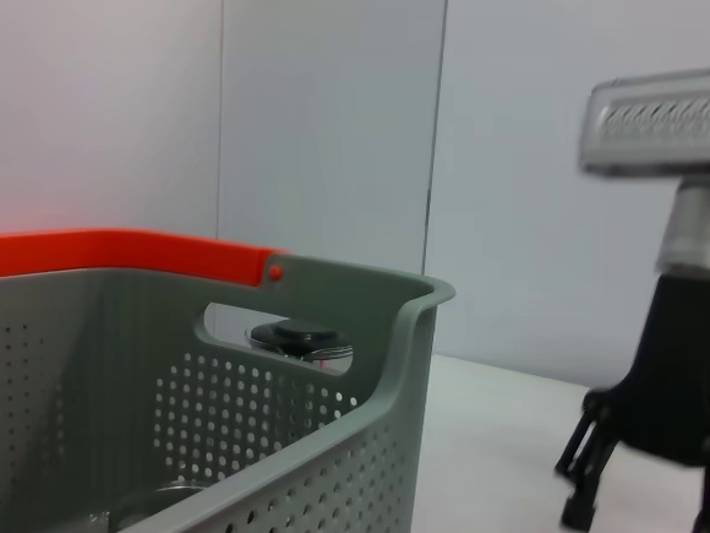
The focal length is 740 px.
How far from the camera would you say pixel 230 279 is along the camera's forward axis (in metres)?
0.443

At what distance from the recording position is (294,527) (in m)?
0.253

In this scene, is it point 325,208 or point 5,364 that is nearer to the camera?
point 5,364

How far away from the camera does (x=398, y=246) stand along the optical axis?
86.4 centimetres

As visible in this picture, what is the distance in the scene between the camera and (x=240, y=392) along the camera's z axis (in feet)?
1.467

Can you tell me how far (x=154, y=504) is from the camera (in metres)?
0.453

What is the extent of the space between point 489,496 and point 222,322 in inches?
9.81

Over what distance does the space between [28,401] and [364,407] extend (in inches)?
9.59

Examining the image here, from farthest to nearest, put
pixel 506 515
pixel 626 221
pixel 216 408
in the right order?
1. pixel 626 221
2. pixel 506 515
3. pixel 216 408

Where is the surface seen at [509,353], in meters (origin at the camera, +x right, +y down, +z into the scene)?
(0.183, 0.103, 0.883)

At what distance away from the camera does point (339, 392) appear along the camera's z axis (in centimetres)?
41.0

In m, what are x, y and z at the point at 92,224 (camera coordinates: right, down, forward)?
(-0.166, -0.026, 0.475)

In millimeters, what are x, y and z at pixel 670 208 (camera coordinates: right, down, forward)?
(331, -60, 795)

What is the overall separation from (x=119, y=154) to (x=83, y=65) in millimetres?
60

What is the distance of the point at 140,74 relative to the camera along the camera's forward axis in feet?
1.613

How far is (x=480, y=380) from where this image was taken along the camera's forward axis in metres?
0.825

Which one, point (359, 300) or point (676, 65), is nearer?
point (359, 300)

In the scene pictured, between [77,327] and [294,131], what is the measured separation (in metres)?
0.275

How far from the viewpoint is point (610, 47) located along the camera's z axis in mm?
795

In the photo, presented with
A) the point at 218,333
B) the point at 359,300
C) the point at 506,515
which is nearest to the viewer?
the point at 359,300

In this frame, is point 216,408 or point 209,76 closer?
point 216,408

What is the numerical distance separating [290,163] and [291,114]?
4.2cm

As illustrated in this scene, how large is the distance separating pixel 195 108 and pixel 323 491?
350mm
